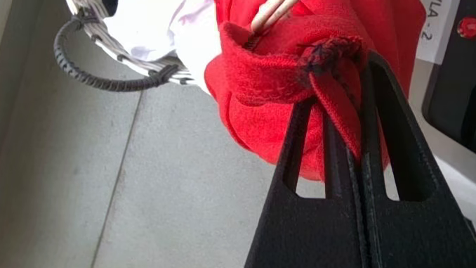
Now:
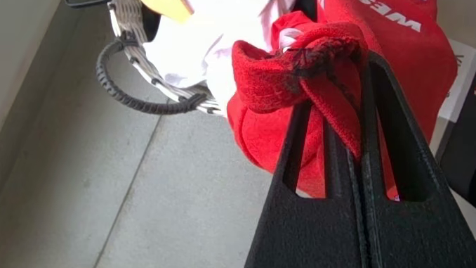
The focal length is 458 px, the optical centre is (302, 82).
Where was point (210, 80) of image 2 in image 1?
[180, 49]
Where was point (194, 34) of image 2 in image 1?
[155, 3]
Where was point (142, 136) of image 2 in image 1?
[125, 116]
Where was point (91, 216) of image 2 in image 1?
[85, 202]
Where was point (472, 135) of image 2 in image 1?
[459, 76]
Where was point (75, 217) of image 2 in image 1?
[69, 205]
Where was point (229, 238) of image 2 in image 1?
[227, 207]
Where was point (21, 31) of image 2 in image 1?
out of view
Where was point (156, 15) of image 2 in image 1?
out of view
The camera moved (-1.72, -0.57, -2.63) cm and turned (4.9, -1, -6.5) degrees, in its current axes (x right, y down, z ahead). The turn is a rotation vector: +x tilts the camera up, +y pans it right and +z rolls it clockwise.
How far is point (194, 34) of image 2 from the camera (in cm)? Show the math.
Same point in image 1: (155, 3)
Lens distortion: small
With the camera's turn undone = (155, 3) rotated by (-4.9, 1, 6.5) degrees = (173, 28)
Disparity in x = 173 − 194 = -21 px
Pixels from centre = 173 − 302 = -129 px
Depth = (focal length × move right − pixels from centre × move ahead) ÷ disparity = (458 × (-1.72) − (-129) × (-2.63)) ÷ (-21) = (-787.76 − 339.27) ÷ (-21) = -1127.03 ÷ (-21) = 53.7 cm
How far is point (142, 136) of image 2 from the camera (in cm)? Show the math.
Same point in image 1: (125, 116)
Lens distortion: small
With the camera's turn undone = (125, 116) rotated by (-4.9, 1, 6.5) degrees = (128, 135)
Disparity in x = 128 − 142 = -14 px
Pixels from centre = 128 − 302 = -174 px
Depth = (focal length × move right − pixels from centre × move ahead) ÷ disparity = (458 × (-1.72) − (-174) × (-2.63)) ÷ (-14) = (-787.76 − 457.62) ÷ (-14) = -1245.38 ÷ (-14) = 89.0 cm
